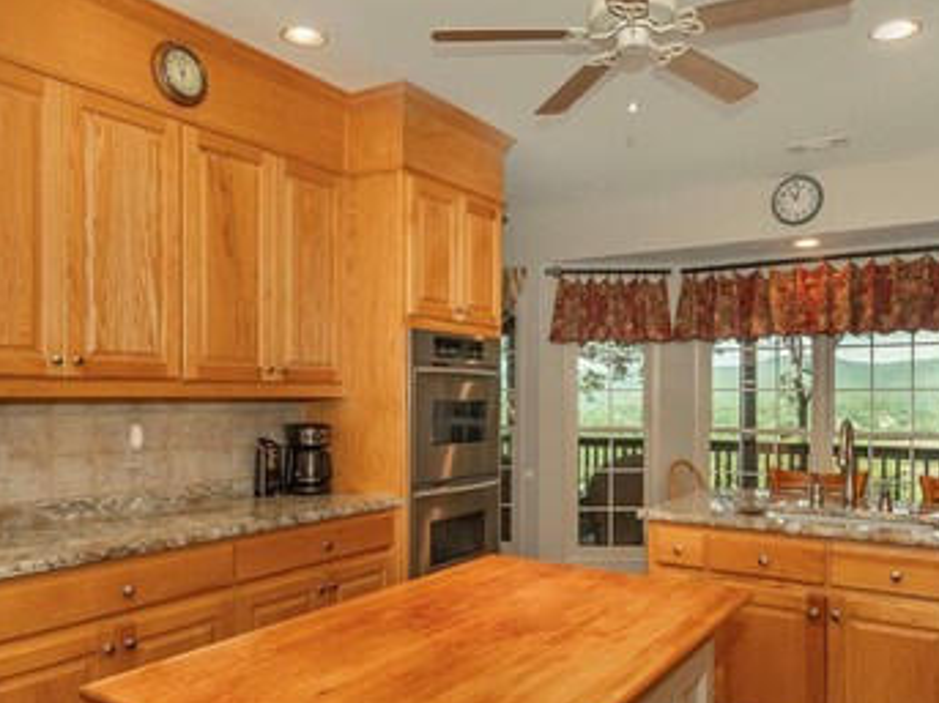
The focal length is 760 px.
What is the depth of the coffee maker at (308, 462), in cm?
340.3
